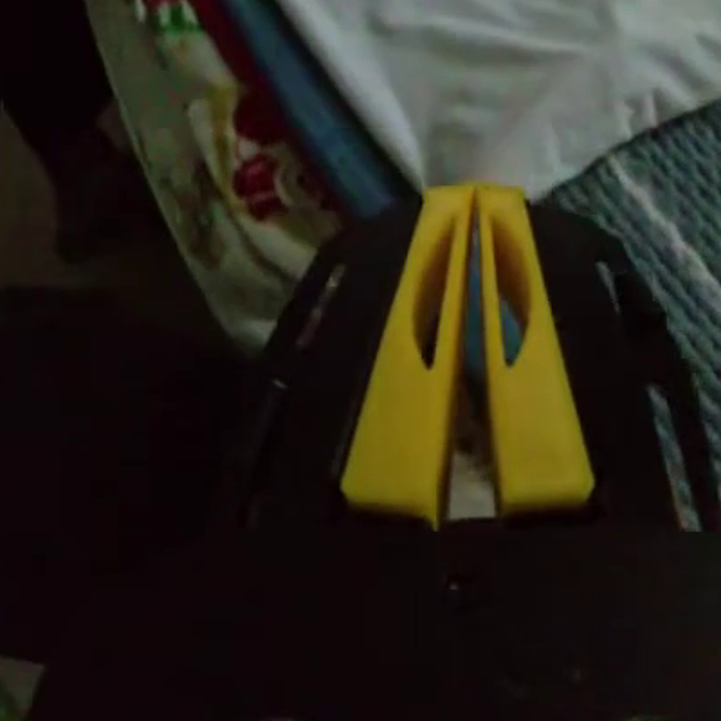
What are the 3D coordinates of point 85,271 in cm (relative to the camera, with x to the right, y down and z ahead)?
(-39.7, -10.0, 68.9)

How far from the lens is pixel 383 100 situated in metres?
0.200

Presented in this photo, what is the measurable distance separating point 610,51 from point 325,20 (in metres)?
0.139

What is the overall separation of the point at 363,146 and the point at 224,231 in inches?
3.04

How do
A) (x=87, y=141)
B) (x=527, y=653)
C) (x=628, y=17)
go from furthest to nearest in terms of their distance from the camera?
(x=87, y=141)
(x=628, y=17)
(x=527, y=653)

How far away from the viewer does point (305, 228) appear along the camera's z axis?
21.9 cm

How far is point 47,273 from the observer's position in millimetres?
666

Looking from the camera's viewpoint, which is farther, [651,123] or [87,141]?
[87,141]

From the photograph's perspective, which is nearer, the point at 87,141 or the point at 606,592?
the point at 606,592

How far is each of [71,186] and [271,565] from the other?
70.2 cm

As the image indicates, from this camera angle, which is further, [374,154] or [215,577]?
[374,154]

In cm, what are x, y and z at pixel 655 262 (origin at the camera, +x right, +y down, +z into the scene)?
(12.5, -3.7, 19.0)

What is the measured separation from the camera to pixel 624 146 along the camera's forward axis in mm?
193

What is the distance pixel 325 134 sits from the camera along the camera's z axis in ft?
0.671

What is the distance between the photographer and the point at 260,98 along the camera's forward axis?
8.57 inches

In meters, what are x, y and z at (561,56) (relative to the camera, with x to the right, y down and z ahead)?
(0.088, -0.136, 0.188)

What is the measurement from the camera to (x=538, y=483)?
6.5 centimetres

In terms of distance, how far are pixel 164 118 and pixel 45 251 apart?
21.19 inches

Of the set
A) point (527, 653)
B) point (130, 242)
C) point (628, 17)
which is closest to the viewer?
point (527, 653)

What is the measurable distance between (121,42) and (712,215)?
350mm

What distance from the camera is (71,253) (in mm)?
671

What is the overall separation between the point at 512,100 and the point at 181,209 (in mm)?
172

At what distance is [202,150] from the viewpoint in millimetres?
231
